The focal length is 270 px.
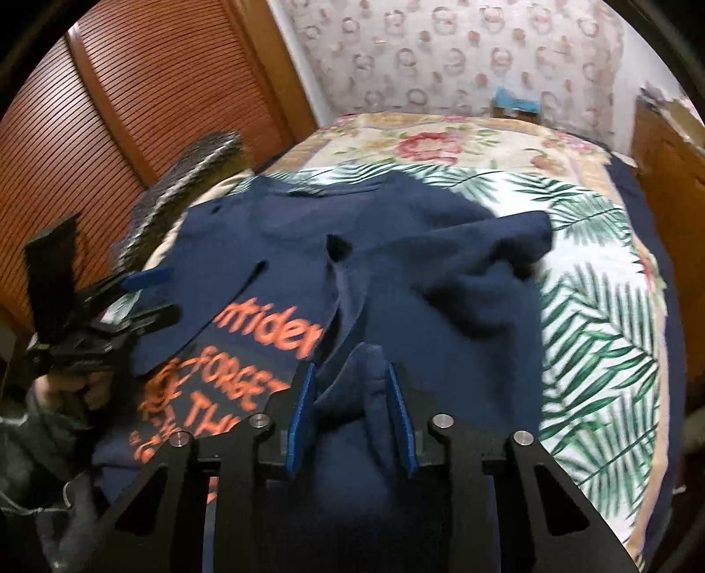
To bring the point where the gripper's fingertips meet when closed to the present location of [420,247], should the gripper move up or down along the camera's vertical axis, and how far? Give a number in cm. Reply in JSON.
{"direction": "up", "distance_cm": 7.0}

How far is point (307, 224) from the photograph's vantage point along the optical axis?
24.6 centimetres

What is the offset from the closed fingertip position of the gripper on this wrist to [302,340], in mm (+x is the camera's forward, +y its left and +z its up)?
(46, 33, 12)

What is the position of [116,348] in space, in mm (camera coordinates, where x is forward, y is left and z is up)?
(126, 149, -29)

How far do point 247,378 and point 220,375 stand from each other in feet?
0.089

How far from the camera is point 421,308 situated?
0.150m

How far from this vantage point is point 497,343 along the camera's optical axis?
0.435ft

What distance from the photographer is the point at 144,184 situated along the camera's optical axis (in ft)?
2.236

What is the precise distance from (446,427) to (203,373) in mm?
182

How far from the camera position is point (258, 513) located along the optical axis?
4.6 cm

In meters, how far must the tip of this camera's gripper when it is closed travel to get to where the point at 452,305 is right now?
0.066

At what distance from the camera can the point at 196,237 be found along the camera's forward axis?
0.963 feet

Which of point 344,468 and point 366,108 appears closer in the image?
point 344,468

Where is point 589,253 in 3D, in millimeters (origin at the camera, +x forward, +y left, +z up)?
(149, -177, 36)

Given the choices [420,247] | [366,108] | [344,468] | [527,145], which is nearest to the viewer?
[344,468]

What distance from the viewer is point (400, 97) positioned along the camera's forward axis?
1517mm

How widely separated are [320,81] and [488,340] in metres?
2.289

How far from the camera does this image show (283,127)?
112.4cm

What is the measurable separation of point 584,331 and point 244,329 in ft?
0.763

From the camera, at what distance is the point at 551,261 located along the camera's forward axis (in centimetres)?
15.6

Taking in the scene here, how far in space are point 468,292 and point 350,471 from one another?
4.23 inches

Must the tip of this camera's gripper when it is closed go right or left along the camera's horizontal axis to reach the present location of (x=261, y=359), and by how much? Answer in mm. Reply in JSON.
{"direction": "left", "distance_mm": 62}

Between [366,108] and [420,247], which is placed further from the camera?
[366,108]

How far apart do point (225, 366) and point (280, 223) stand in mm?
148

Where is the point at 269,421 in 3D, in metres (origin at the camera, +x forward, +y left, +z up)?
(0.074, 0.025, -0.035)

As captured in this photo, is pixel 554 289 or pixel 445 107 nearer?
pixel 554 289

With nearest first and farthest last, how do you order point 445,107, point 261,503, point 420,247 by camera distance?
1. point 261,503
2. point 420,247
3. point 445,107
